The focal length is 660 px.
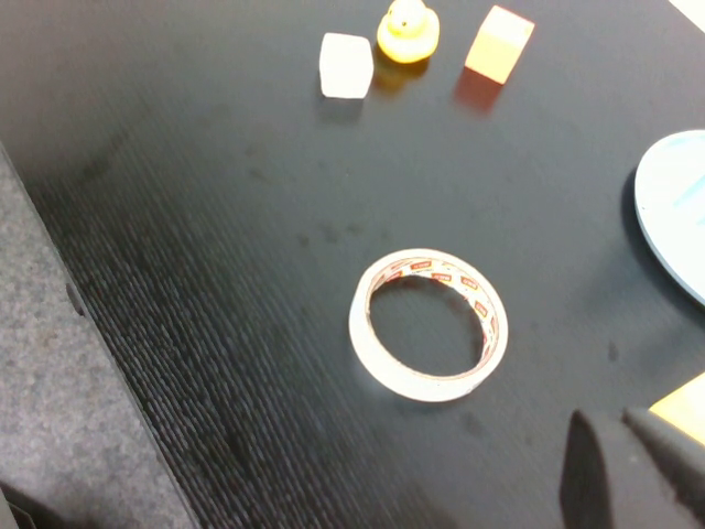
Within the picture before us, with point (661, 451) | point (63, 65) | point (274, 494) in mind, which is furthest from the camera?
point (63, 65)

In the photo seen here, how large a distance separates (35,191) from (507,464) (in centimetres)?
28.6

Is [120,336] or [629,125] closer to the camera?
[120,336]

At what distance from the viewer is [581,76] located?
496 mm

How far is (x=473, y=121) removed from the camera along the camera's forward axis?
45.2 centimetres

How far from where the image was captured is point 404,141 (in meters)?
0.431

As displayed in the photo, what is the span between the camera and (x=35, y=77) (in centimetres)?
40.3

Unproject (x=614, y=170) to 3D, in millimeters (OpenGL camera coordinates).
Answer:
(182, 69, -452)

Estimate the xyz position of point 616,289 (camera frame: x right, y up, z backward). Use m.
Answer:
(0.162, -0.010, -0.399)

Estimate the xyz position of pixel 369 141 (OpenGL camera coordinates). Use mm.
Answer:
(17, 84, -426)

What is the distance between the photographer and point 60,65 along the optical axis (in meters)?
0.411

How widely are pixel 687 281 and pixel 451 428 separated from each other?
182mm

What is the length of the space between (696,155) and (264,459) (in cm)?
35.7

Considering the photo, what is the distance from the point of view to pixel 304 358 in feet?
1.120

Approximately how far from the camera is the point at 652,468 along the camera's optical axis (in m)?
0.089

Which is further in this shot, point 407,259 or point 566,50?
point 566,50

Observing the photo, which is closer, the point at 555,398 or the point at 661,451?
the point at 661,451

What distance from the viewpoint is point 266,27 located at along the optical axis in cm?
46.2

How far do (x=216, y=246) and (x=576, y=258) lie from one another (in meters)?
0.215

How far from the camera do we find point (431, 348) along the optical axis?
356 mm

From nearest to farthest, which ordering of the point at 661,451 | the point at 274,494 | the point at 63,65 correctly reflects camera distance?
the point at 661,451 < the point at 274,494 < the point at 63,65

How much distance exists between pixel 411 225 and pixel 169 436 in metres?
0.182

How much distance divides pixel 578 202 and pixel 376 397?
0.197 meters
